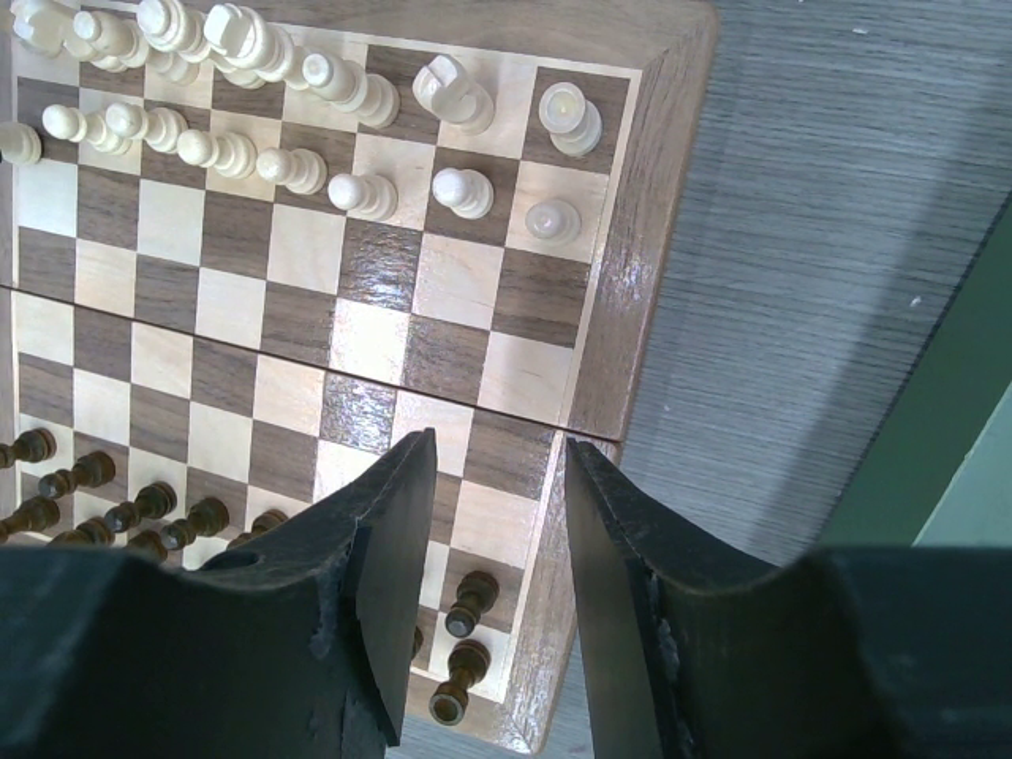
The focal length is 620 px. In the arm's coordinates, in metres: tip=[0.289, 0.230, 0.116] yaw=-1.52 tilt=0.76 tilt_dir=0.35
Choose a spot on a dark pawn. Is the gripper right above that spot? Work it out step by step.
Dark pawn: pixel (92, 470)
Spot straight below the gripper: (556, 398)
Offset right in the image ≈ -0.203 m
Offset up in the image ≈ -0.042 m
Image right, in the arm's axes = (cos(yaw), sin(yaw)) = (cos(-1.52), sin(-1.52)) = (0.051, -0.999)
Image up, in the arm's axes = (-sin(yaw), cos(yaw)) = (0.999, 0.051)
Move = offset right × image right + offset up × image up = -0.203 × (0.051, -0.999) + (-0.042) × (0.999, 0.051) = (-0.052, 0.201) m
New position = tip + move = (0.289, 0.230) + (-0.052, 0.201) = (0.237, 0.431) m
Distance to move = √((-0.052)² + 0.201²) = 0.208 m
Lined up (within 0.02 m)? 0.208 ≥ 0.02, so no
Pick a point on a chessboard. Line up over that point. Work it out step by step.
Chessboard: pixel (241, 336)
Spot straight below the gripper: (556, 398)
Offset right in the image ≈ -0.127 m
Offset up in the image ≈ 0.018 m
Image right, in the arm's axes = (cos(yaw), sin(yaw)) = (cos(-1.52), sin(-1.52)) = (0.051, -0.999)
Image up, in the arm's axes = (-sin(yaw), cos(yaw)) = (0.999, 0.051)
Move = offset right × image right + offset up × image up = -0.127 × (0.051, -0.999) + 0.018 × (0.999, 0.051) = (0.012, 0.128) m
New position = tip + move = (0.289, 0.230) + (0.012, 0.128) = (0.301, 0.358) m
Distance to move = √(0.012² + 0.128²) = 0.129 m
Lined up already (within 0.02 m)? 0.129 ≥ 0.02, so no
